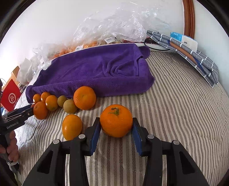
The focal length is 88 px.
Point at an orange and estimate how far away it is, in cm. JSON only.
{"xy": [116, 120], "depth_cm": 9.6}
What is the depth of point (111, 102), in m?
0.156
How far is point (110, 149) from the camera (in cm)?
10.1
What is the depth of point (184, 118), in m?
0.113
